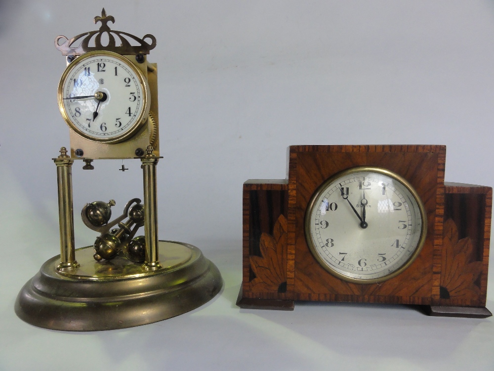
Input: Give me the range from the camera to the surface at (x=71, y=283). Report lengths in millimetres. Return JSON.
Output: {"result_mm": 494}
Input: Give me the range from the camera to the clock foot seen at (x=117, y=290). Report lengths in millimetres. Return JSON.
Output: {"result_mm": 491}
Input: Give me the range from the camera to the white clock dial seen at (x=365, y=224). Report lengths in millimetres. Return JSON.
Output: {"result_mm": 505}
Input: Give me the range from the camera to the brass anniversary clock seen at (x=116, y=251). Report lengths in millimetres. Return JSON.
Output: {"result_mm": 545}
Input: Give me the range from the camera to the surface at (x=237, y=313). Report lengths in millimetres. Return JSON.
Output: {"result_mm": 509}
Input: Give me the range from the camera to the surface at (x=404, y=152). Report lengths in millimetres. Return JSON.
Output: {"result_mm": 497}
